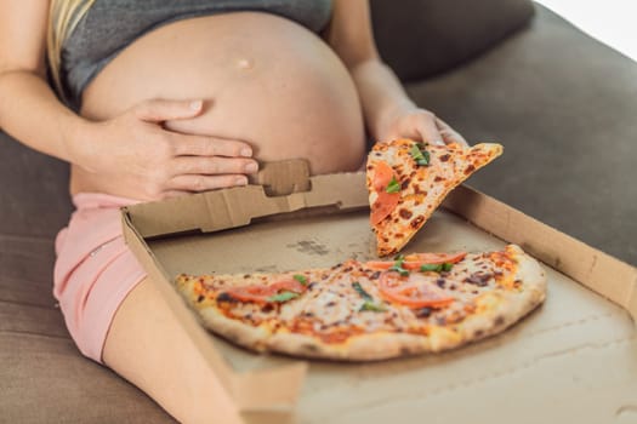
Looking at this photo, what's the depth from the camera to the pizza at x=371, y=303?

0.89 metres

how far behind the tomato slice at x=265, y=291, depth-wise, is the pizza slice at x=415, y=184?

0.14 metres

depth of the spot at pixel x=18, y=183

1.41 metres

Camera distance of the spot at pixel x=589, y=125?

1.44 metres

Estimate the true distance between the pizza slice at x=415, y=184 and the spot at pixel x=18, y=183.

0.59 metres

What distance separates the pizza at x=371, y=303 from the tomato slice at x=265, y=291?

0.09 metres

